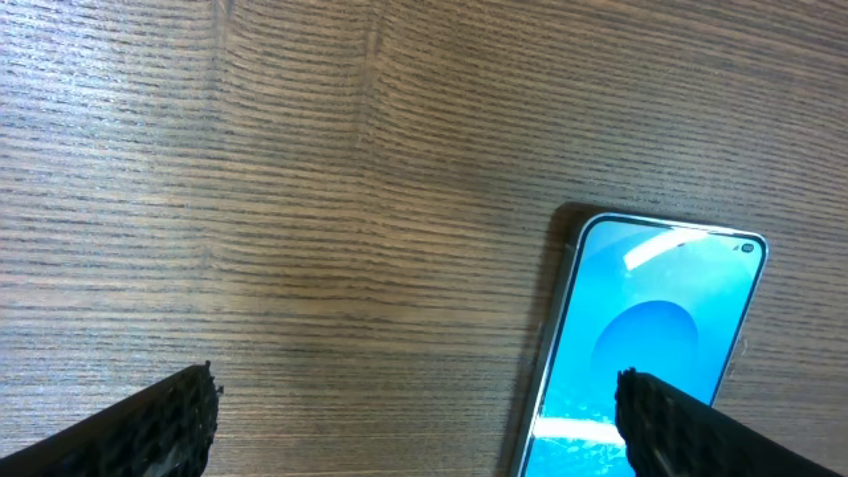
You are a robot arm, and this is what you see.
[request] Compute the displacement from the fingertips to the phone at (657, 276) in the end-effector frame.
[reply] 7.5 centimetres right, then 0.1 centimetres up, then 4.8 centimetres forward
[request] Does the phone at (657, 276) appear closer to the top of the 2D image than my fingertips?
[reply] yes
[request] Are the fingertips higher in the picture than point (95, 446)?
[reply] yes
